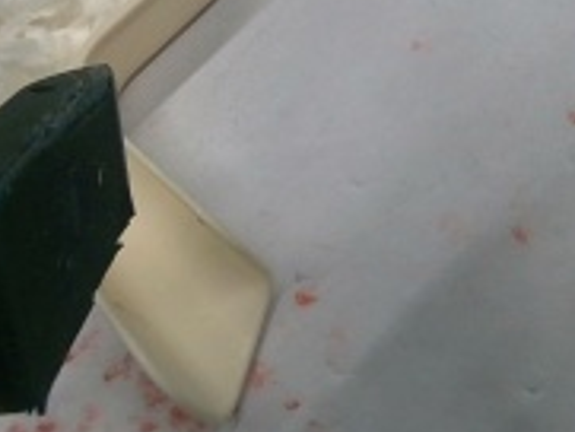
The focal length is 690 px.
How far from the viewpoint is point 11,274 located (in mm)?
76

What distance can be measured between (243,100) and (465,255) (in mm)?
68

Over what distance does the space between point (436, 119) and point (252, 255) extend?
0.051 metres

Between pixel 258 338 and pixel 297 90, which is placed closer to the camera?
pixel 258 338

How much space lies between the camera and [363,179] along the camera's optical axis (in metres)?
0.152

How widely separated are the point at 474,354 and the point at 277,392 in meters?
0.039

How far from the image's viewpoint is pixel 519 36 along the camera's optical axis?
153mm

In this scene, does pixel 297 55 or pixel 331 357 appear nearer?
pixel 331 357

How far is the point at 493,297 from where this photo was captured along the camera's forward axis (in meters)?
0.133

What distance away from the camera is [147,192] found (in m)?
0.168

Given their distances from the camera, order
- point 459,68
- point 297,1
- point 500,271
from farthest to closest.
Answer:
point 297,1 → point 459,68 → point 500,271

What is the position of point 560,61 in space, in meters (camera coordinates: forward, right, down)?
(0.148, 0.061, -0.034)

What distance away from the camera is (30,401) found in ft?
0.268

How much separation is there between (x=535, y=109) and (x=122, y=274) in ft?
0.326

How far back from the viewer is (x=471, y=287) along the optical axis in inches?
5.33

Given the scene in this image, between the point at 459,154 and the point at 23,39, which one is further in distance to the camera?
the point at 23,39

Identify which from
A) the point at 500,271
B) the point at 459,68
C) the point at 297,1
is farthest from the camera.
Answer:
the point at 297,1

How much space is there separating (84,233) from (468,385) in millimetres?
76

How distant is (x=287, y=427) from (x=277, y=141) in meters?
0.064

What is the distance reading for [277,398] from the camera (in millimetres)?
139

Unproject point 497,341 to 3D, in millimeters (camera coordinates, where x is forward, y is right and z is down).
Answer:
(130, 40, 24)

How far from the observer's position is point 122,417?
0.148 m

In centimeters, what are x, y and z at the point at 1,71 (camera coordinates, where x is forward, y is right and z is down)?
(16.6, -6.7, -3.4)
